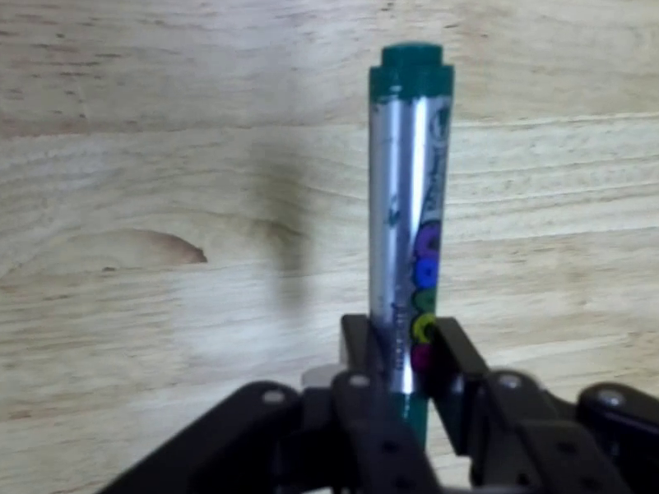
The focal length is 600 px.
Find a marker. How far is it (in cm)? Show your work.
Position in the image: (408, 200)
Opposite edges: (369, 241), (440, 243)
Span in pixels = √((440 − 369)² + (243 − 241)²) = 71 px
Physical span ≈ 1.8 cm
Distance = focal length × physical span ÷ span in pixels = 600 × 1.8 ÷ 71 = 15.2 cm
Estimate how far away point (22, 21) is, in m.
0.204
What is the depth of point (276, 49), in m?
0.222
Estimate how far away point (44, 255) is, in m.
0.225
